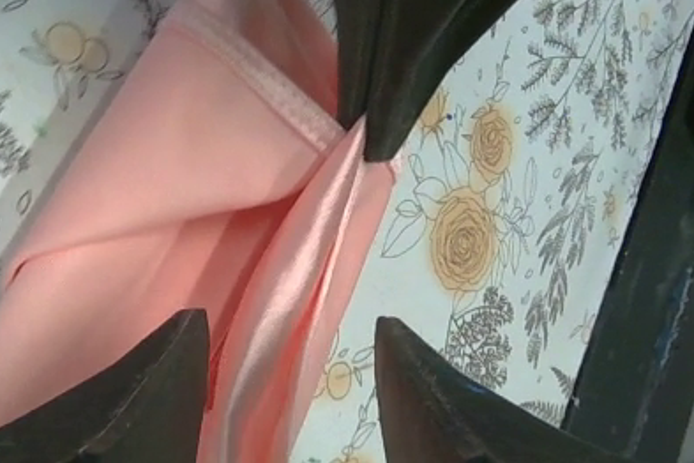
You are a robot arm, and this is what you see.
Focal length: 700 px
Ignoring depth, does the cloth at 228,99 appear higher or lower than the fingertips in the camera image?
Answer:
higher
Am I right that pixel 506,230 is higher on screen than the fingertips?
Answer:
yes
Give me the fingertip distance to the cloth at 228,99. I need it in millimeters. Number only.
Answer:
57
